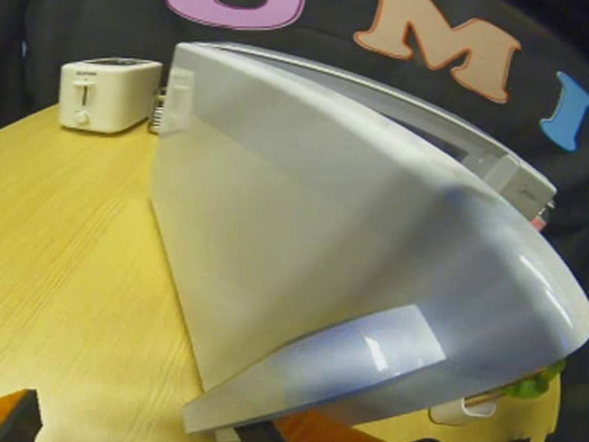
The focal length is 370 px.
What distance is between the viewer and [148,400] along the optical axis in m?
0.201

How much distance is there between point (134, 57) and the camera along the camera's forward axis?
2.155 feet

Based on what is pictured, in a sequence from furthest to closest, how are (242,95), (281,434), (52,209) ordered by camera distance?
(52,209)
(242,95)
(281,434)

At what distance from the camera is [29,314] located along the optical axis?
0.214m

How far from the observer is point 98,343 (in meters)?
0.220

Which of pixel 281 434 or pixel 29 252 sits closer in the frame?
pixel 281 434

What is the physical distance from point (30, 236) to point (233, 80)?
0.268 metres

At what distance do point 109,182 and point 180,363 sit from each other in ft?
0.947

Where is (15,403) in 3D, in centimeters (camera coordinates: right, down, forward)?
(-9.5, 7.6, 8.4)

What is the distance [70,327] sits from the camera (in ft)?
0.724

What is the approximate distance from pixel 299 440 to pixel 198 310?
0.481 ft

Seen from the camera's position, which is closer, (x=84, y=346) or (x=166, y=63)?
(x=84, y=346)

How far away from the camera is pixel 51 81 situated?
654 millimetres

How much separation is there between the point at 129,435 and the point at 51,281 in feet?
0.554

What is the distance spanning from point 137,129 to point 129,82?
0.329ft

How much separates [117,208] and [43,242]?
0.101 m

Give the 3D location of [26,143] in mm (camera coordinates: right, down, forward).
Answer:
(-386, -154, 424)

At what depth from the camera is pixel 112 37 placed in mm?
621

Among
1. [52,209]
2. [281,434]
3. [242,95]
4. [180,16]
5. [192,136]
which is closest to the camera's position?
[281,434]

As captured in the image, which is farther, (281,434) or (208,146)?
(208,146)

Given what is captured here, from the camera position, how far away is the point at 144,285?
0.285 m

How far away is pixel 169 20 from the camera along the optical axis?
616mm

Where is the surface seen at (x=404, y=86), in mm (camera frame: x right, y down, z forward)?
(258, -313, 685)
